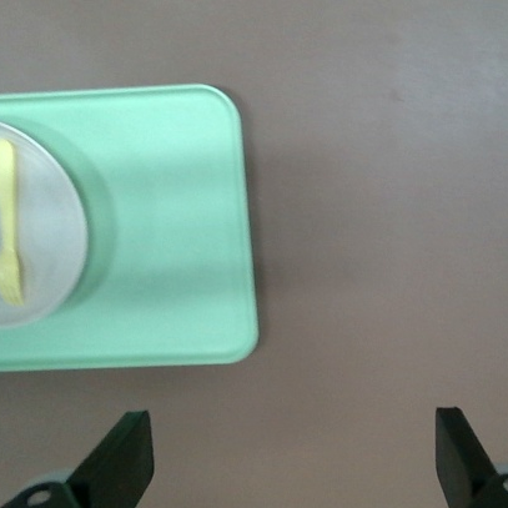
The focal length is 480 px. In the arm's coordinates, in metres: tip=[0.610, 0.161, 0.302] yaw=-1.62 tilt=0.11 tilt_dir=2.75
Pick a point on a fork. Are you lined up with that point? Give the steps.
Fork: at (3, 151)
Going straight down, the gripper lands at: (323, 233)
Gap right in the picture ≈ -0.289 m
Gap up in the picture ≈ 0.082 m
Picture right, in the arm's axes = (cos(yaw), sin(yaw)) = (cos(-1.62), sin(-1.62)) = (-0.049, -0.999)
Picture up, in the arm's axes = (-sin(yaw), cos(yaw)) = (0.999, -0.049)
Move = gap right × picture right + gap up × picture up = -0.289 × (-0.049, -0.999) + 0.082 × (0.999, -0.049) = (0.096, 0.285) m
Goal = tip + move = (0.610, 0.161) + (0.096, 0.285) = (0.706, 0.446) m
Distance to move = √(0.096² + 0.285²) = 0.301 m
Lined up (within 0.02 m)? 0.301 ≥ 0.02, so no
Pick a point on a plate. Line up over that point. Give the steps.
Plate: at (53, 225)
Going straight down, the gripper lands at: (323, 233)
Gap right in the picture ≈ -0.256 m
Gap up in the picture ≈ 0.012 m
Picture right, in the arm's axes = (cos(yaw), sin(yaw)) = (cos(-1.62), sin(-1.62)) = (-0.049, -0.999)
Picture up, in the arm's axes = (-sin(yaw), cos(yaw)) = (0.999, -0.049)
Move = gap right × picture right + gap up × picture up = -0.256 × (-0.049, -0.999) + 0.012 × (0.999, -0.049) = (0.025, 0.255) m
Goal = tip + move = (0.610, 0.161) + (0.025, 0.255) = (0.635, 0.416) m
Distance to move = √(0.025² + 0.255²) = 0.256 m
Lined up before moving (within 0.02 m)? 0.256 ≥ 0.02, so no
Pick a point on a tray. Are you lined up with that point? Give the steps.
Tray: at (150, 156)
Going straight down, the gripper lands at: (323, 233)
Gap right in the picture ≈ -0.157 m
Gap up in the picture ≈ 0.074 m
Picture right, in the arm's axes = (cos(yaw), sin(yaw)) = (cos(-1.62), sin(-1.62)) = (-0.049, -0.999)
Picture up, in the arm's axes = (-sin(yaw), cos(yaw)) = (0.999, -0.049)
Move = gap right × picture right + gap up × picture up = -0.157 × (-0.049, -0.999) + 0.074 × (0.999, -0.049) = (0.082, 0.153) m
Goal = tip + move = (0.610, 0.161) + (0.082, 0.153) = (0.692, 0.314) m
Distance to move = √(0.082² + 0.153²) = 0.174 m
Lined up (within 0.02 m)? 0.174 ≥ 0.02, so no
